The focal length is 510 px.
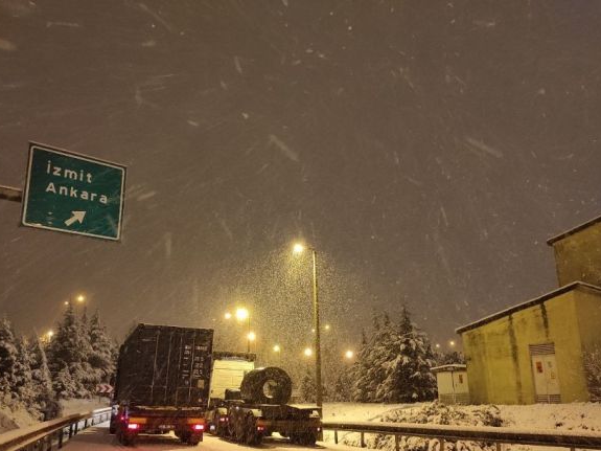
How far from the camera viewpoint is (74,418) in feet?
69.1

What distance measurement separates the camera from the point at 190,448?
15500 millimetres

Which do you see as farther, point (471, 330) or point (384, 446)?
point (471, 330)

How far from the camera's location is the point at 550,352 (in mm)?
26022

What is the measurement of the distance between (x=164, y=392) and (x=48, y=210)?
7668 millimetres

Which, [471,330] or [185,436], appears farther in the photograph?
[471,330]

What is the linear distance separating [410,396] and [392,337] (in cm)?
630

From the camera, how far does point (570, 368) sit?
81.5 ft

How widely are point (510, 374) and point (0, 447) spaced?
2542 cm

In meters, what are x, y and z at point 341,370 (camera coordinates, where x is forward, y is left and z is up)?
(77.26, -6.19, -22.07)

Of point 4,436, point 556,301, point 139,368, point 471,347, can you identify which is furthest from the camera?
point 471,347

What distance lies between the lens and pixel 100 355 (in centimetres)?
7195

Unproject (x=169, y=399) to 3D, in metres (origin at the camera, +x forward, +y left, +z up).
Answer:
(17.15, 4.39, -5.83)

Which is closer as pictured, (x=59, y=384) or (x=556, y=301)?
(x=556, y=301)

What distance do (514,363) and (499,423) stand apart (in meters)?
11.5

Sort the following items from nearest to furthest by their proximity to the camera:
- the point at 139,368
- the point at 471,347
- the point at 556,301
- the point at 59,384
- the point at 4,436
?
the point at 4,436 → the point at 139,368 → the point at 556,301 → the point at 471,347 → the point at 59,384

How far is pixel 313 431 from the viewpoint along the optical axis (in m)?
17.1

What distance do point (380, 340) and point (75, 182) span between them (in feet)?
161

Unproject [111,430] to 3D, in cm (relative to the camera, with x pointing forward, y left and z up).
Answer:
(2142, 793, -859)

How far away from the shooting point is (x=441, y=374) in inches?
1455

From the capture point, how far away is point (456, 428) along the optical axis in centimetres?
1261

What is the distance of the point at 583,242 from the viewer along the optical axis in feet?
103

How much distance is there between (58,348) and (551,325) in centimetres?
5642
